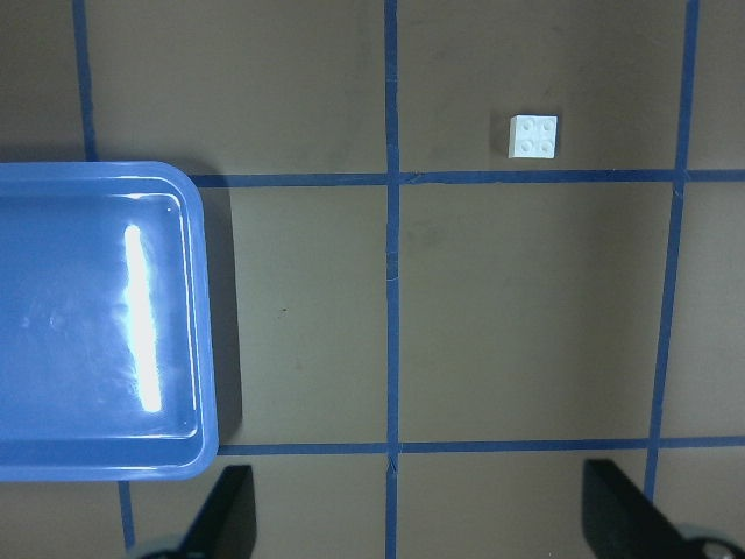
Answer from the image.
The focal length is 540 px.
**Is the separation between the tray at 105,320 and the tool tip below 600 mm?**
Yes

